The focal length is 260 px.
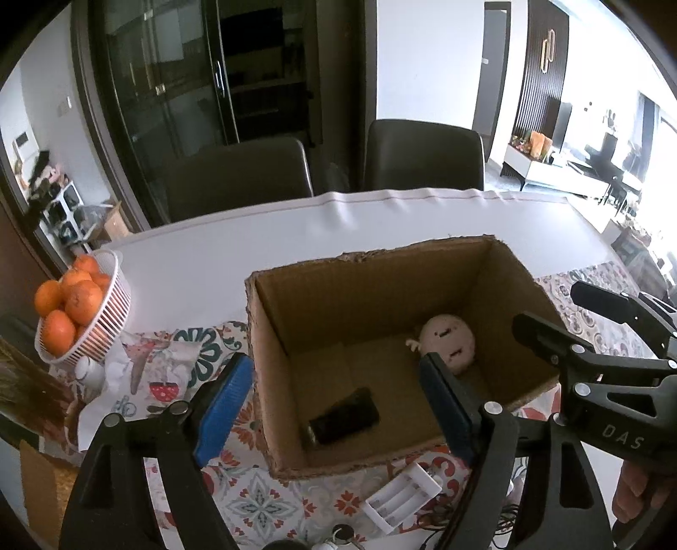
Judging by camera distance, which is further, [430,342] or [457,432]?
[430,342]

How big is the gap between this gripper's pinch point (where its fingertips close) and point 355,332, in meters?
0.156

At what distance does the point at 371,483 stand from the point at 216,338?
0.875 feet

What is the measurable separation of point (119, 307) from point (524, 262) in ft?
2.394

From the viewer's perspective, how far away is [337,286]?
21.5 cm

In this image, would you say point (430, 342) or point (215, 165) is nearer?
point (430, 342)

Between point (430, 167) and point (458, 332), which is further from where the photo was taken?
point (430, 167)

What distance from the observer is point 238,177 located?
524mm

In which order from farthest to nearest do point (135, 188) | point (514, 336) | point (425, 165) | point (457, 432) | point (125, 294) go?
1. point (135, 188)
2. point (425, 165)
3. point (125, 294)
4. point (514, 336)
5. point (457, 432)

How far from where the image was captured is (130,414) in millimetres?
192

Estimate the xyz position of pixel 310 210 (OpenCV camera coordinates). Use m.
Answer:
(-0.051, -0.156, 0.505)

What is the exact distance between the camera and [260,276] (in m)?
0.189

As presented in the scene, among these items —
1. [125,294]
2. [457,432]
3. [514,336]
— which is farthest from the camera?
[125,294]

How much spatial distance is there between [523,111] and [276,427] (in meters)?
3.008

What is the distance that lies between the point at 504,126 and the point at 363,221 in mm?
2736

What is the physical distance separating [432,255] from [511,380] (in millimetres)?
163

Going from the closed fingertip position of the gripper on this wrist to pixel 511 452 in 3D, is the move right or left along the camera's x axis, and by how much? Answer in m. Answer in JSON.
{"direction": "right", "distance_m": 0.049}

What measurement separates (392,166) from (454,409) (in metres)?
0.725

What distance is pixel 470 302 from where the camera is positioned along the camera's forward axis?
280mm

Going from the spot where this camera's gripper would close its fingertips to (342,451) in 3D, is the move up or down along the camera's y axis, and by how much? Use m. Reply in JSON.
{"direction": "down", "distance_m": 0.135}

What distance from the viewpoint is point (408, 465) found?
0.220 m

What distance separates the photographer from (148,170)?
1169 mm

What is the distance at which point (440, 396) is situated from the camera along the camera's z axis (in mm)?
83

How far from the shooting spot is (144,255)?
450 millimetres

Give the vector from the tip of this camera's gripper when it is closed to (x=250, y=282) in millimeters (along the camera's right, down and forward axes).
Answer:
(-62, -38, 55)

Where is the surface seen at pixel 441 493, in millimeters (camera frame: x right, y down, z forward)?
(113, 219, 196)

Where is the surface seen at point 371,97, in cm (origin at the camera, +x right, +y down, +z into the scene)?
(17.3, -92.5, 100.7)
